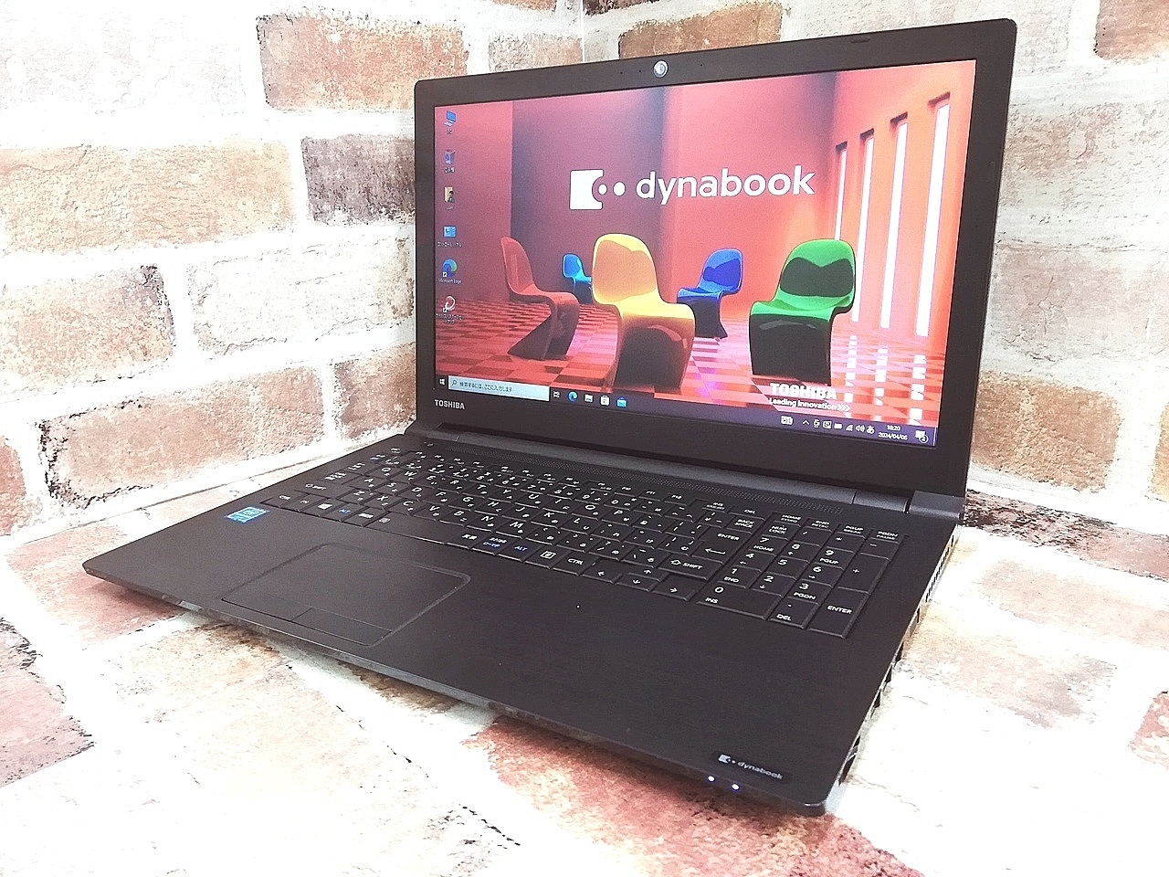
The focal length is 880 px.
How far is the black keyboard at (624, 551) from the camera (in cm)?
47.9
